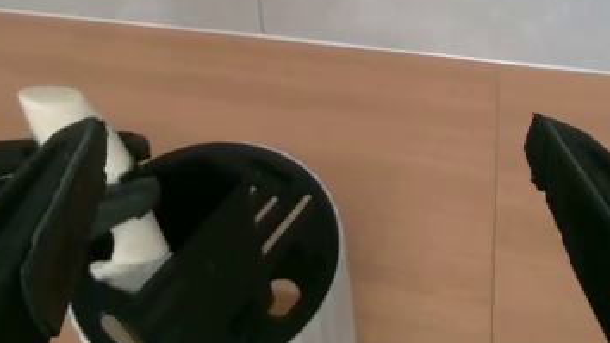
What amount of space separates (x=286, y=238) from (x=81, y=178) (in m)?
0.22

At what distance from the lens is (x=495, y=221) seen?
590 mm

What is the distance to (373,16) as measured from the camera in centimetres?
73.5

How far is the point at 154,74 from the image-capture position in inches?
31.41

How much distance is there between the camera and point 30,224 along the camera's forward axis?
92 mm

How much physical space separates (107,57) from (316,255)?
2.065 feet

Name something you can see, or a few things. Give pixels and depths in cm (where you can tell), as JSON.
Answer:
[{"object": "handle", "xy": [66, 118]}, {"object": "holder", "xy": [245, 336], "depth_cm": 28.6}]

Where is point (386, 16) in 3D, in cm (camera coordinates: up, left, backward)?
(20.1, -10.5, -73.0)

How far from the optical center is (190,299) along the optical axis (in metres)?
0.29

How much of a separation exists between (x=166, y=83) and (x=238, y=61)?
106 mm

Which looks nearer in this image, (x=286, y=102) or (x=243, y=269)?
(x=243, y=269)

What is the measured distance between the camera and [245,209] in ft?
1.09

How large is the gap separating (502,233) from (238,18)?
1.491ft

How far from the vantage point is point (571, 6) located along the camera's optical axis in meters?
0.66

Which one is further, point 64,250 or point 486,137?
point 486,137

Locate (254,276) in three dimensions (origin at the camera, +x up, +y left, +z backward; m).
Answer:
(-0.056, 0.028, -0.306)

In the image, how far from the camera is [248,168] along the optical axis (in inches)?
13.75
